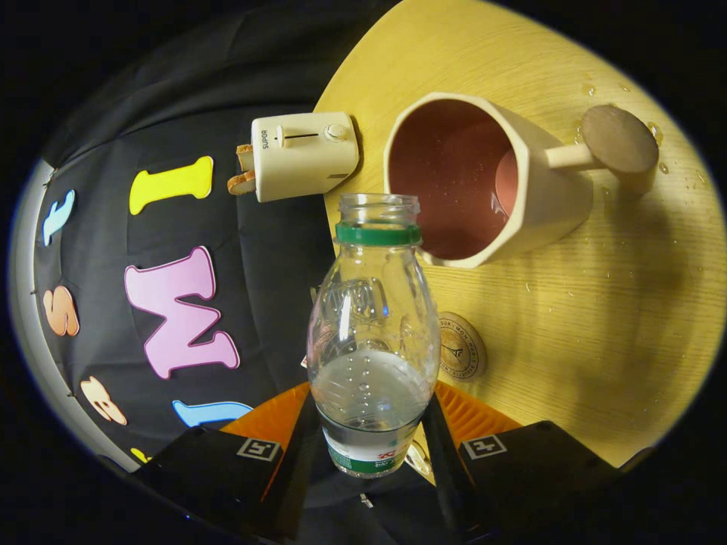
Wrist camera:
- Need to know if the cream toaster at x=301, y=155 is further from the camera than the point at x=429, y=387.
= Yep.
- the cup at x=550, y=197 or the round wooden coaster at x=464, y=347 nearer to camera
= cup
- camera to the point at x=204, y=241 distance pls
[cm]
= 57.1
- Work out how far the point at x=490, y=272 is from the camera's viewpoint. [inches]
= 8.2
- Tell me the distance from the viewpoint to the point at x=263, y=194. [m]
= 0.394
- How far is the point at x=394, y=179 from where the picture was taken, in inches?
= 5.0
